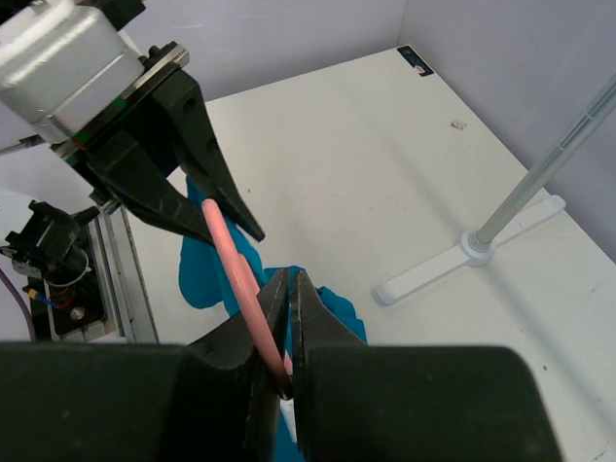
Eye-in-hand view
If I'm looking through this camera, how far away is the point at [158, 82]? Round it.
19 cm or so.
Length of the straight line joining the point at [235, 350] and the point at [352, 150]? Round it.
Around 69 cm.
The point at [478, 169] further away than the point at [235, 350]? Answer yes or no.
Yes.
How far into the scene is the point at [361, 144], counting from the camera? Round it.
Somewhere near 74 cm.
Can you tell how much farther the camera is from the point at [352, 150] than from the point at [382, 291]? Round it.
Around 17 cm deeper.
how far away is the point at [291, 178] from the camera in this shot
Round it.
I'd say 70 cm.
